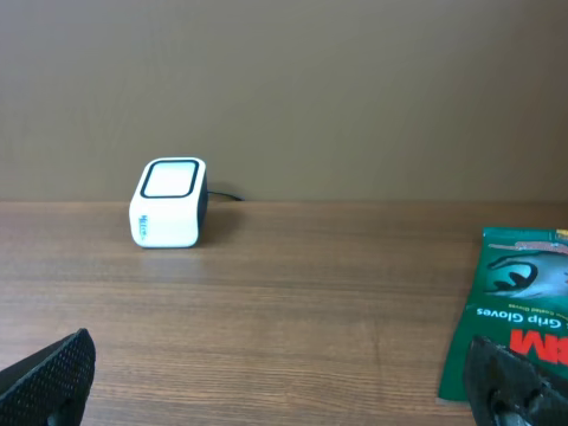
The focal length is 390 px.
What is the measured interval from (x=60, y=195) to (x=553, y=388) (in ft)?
2.43

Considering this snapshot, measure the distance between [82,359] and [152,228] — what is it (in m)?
0.43

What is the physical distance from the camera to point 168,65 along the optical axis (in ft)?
1.83

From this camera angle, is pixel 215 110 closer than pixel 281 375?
No

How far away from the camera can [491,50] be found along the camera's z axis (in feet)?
1.74

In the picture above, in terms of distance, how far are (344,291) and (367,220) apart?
0.591 feet

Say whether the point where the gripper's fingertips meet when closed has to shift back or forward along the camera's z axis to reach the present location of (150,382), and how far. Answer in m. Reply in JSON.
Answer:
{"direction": "forward", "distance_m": 0.220}

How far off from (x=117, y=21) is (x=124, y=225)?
0.29 meters

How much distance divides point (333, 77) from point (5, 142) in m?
0.54

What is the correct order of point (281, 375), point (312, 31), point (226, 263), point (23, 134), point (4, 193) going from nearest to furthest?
1. point (281, 375)
2. point (226, 263)
3. point (312, 31)
4. point (23, 134)
5. point (4, 193)

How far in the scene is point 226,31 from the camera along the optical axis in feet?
1.75

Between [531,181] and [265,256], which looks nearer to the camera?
[265,256]

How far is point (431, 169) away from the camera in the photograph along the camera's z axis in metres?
0.61

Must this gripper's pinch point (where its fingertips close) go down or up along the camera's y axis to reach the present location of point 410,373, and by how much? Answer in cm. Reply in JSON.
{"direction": "down", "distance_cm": 9.9}

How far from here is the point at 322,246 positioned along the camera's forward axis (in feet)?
1.67

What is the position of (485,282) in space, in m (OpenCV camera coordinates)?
(0.213, 0.073, 0.405)

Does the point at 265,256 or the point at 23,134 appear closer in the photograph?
the point at 265,256

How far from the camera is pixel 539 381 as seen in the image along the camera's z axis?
0.229ft

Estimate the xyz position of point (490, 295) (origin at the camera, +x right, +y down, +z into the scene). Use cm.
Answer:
(20.7, 8.2, 38.4)

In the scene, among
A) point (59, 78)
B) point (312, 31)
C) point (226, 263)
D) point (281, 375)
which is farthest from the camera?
point (59, 78)

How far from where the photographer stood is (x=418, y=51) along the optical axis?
533mm

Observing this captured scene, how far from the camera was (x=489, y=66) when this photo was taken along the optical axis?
21.22 inches

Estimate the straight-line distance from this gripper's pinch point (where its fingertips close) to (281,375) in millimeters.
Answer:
247

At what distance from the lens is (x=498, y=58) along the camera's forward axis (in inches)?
21.01

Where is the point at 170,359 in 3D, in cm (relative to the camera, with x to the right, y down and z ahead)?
(-10.0, 13.0, 33.9)

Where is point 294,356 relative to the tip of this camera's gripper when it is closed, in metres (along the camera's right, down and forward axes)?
(0.010, 0.093, 0.244)

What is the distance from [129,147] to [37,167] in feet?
0.56
